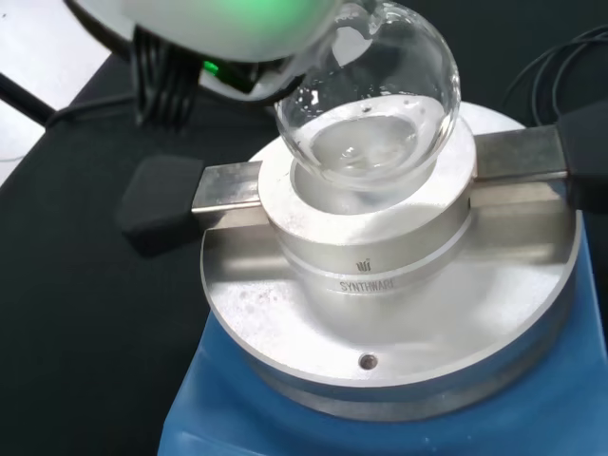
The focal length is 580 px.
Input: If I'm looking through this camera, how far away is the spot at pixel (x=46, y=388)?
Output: I'd estimate 0.318 m.
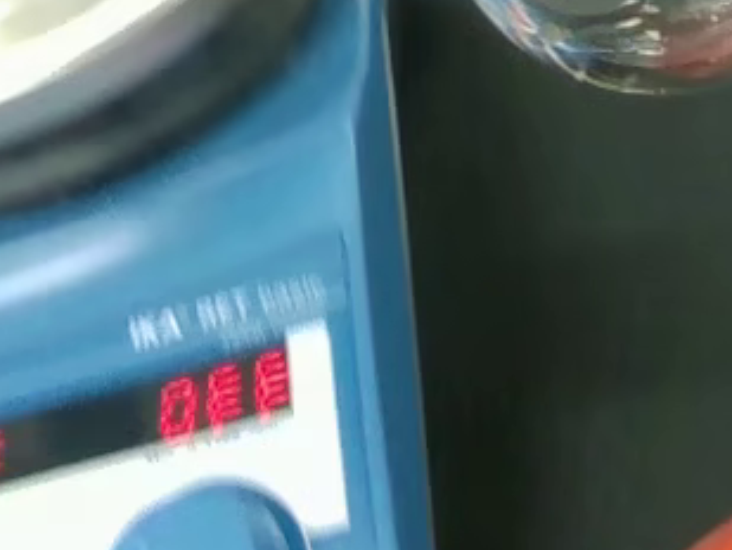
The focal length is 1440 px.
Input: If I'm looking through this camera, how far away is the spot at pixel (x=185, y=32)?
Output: I'd estimate 0.325 m.
